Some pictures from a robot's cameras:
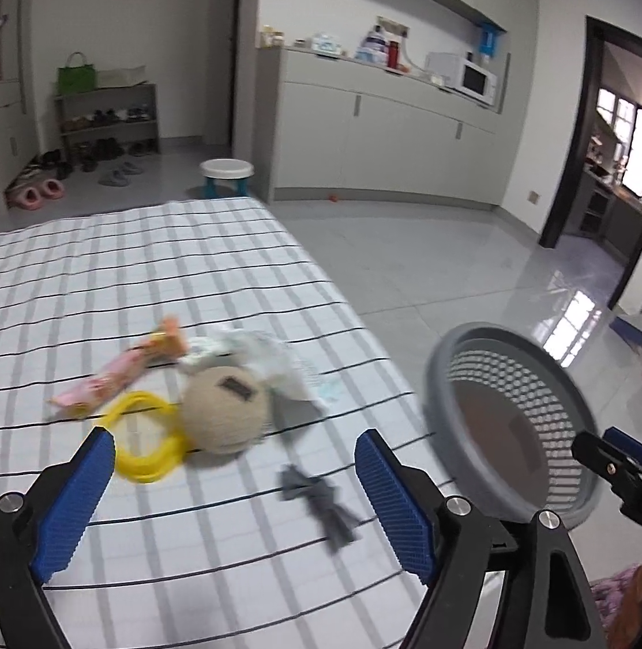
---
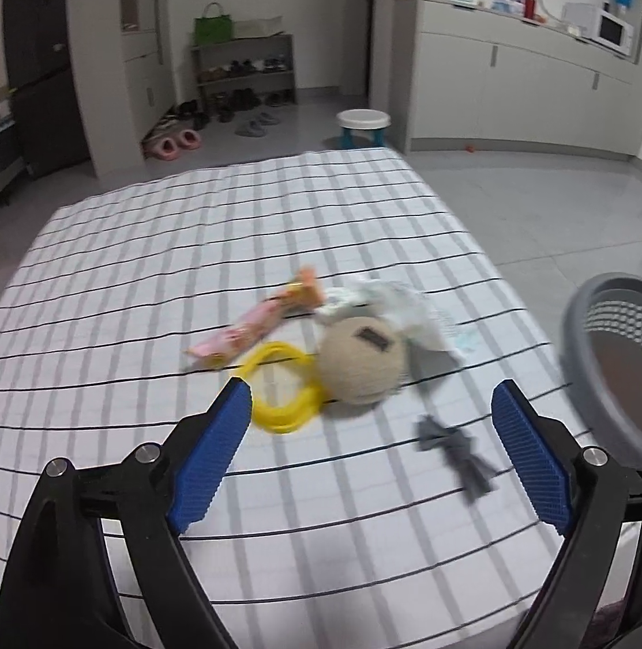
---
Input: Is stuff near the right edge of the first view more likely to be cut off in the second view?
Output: yes
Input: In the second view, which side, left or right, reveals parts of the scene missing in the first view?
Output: left
